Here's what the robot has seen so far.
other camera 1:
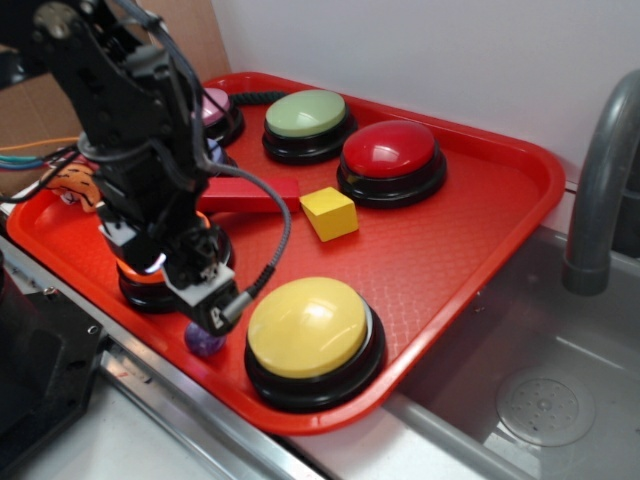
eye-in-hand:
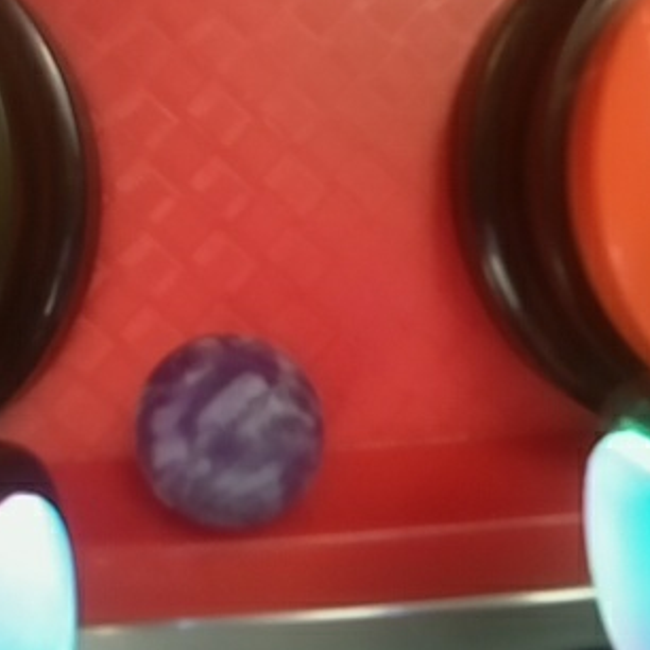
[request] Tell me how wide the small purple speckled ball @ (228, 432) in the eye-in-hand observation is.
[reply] Looks like 2.4 centimeters.
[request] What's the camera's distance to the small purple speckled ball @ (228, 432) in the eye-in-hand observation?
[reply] It's roughly 8.7 centimeters from the lens.
